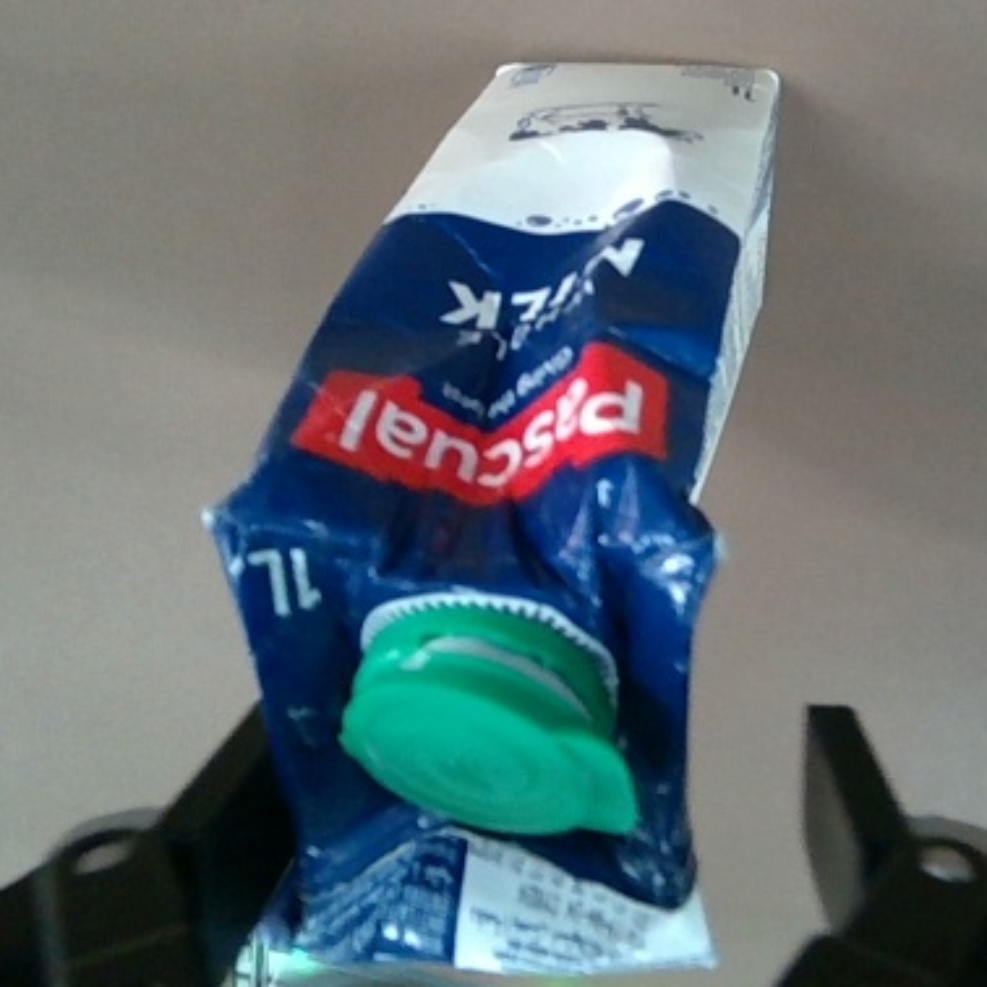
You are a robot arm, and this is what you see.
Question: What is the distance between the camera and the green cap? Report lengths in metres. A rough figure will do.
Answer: approx. 0.11 m

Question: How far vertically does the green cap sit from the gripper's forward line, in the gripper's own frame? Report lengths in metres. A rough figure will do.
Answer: up by 0.03 m

